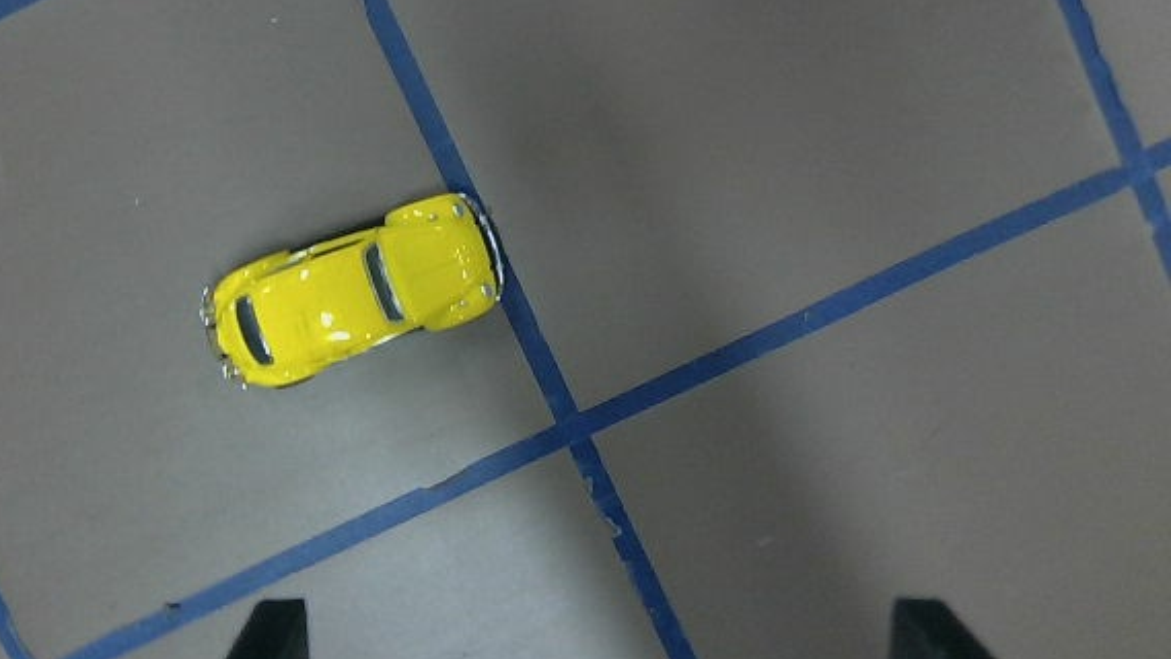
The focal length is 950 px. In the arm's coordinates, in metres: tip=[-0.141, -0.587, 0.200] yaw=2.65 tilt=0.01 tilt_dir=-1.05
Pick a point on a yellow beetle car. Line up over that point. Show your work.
Yellow beetle car: pixel (299, 311)
Where the gripper would land: (557, 379)
Error right in the image ≈ -0.091 m
Error up in the image ≈ 0.030 m
Image right, in the arm's axes = (cos(yaw), sin(yaw)) = (cos(2.65), sin(2.65)) = (-0.882, 0.472)
Image up, in the arm's axes = (-sin(yaw), cos(yaw)) = (-0.472, -0.882)
Move = error right * image right + error up * image up = -0.091 * (-0.882, 0.472) + 0.030 * (-0.472, -0.882) = (0.066, -0.069) m
New position = tip + move = (-0.141, -0.587) + (0.066, -0.069) = (-0.075, -0.656) m
Distance to move = sqrt(0.066^2 + (-0.069)^2) = 0.095 m
Already lined up (within 0.02 m)? 0.095 >= 0.02, so no
